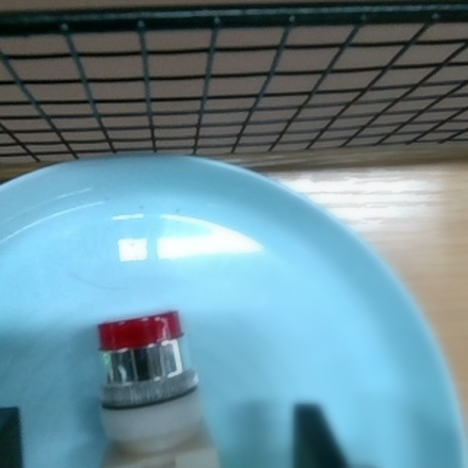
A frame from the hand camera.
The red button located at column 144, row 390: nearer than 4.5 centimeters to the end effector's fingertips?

Yes.

